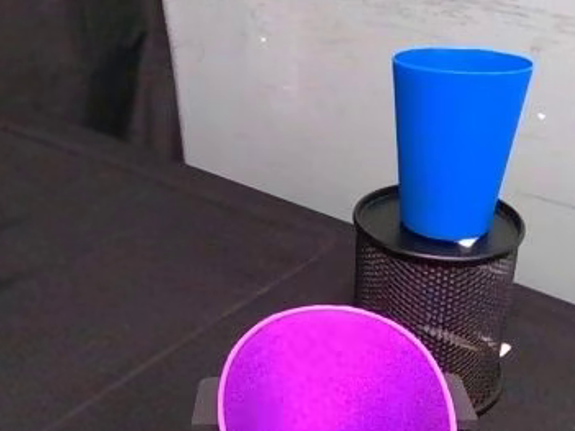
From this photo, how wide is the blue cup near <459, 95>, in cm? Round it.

Somewhere near 5cm.

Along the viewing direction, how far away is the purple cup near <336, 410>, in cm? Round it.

It's about 17cm away.

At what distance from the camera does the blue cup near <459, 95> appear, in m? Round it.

I'd estimate 0.27m.

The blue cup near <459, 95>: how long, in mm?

About 95mm.

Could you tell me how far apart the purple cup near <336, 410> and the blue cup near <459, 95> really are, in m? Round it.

Around 0.15m.

